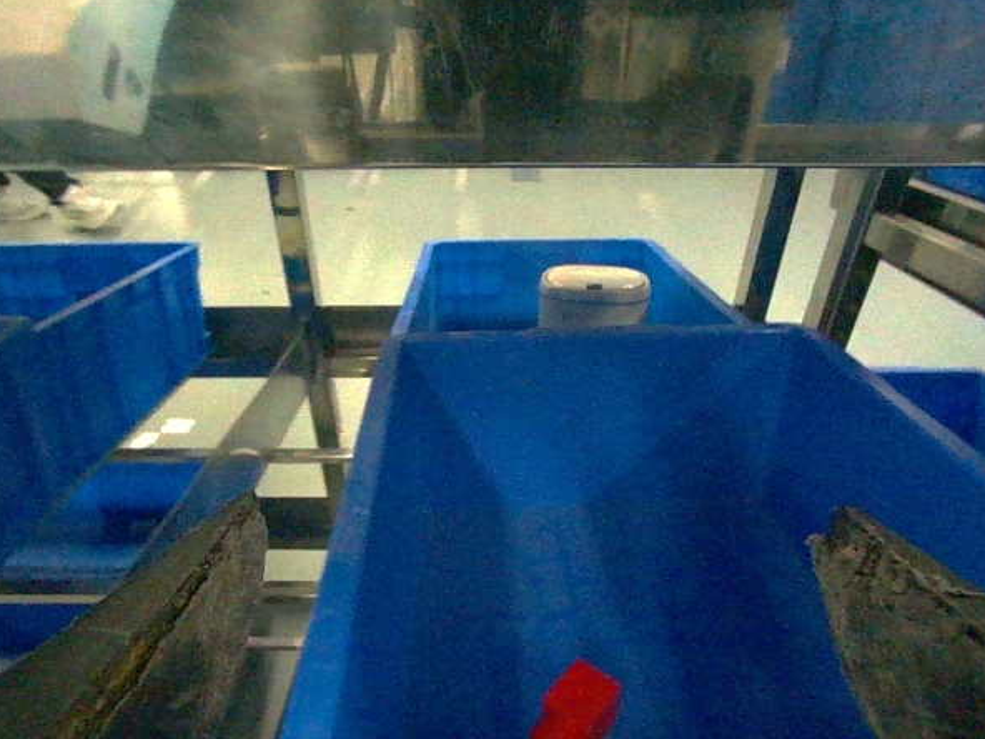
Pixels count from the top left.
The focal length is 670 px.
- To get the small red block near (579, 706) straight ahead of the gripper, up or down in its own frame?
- Down.
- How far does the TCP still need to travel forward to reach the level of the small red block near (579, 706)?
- 15.6 cm.
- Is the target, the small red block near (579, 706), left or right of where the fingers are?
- Right.
